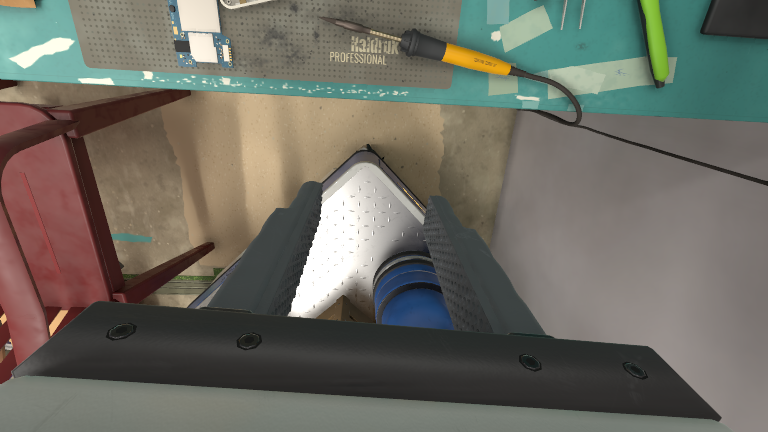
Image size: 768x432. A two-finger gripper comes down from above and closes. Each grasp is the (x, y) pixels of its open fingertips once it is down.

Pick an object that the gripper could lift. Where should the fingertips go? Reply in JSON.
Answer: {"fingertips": [[458, 81], [475, 35]]}

